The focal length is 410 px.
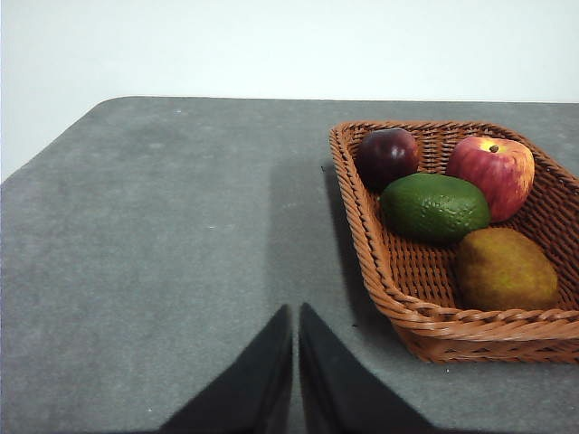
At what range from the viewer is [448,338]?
218 mm

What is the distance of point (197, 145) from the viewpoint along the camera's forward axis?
0.524 m

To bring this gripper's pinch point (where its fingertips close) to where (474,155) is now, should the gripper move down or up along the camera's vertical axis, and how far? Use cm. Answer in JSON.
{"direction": "up", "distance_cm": 8.2}

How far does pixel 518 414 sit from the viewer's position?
0.225 m

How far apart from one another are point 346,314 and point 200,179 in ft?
0.783

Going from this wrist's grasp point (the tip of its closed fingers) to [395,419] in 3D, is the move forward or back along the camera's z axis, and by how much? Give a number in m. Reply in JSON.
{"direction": "back", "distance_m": 0.055}

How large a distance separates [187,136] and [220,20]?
0.681ft

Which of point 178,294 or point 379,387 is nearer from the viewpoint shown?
point 379,387

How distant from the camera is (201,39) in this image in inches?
25.22

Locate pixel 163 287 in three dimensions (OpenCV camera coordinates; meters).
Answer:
(-0.097, 0.052, 0.301)

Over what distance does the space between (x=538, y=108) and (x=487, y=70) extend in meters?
0.108

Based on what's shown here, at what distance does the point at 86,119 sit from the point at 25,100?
6.81 inches

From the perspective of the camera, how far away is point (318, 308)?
288 millimetres

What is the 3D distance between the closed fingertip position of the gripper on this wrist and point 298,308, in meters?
0.169

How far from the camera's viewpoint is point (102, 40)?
2.087 feet

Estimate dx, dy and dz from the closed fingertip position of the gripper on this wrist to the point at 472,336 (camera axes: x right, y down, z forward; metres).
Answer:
(0.092, 0.034, 0.096)

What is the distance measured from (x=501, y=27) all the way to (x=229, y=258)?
596mm

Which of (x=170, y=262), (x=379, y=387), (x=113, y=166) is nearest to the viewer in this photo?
(x=379, y=387)

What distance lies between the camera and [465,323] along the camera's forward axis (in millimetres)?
219

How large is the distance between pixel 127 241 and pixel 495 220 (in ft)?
1.033

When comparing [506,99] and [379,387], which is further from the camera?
[506,99]

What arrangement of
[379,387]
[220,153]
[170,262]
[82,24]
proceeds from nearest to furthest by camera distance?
[379,387], [170,262], [220,153], [82,24]

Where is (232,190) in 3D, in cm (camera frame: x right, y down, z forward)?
(-6.7, -2.8, 42.7)

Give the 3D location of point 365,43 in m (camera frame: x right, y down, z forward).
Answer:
(0.109, -0.276, 0.655)

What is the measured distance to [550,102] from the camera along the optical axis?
2.363ft

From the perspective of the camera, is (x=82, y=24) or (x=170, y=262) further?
(x=82, y=24)

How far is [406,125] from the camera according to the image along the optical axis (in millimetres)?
430
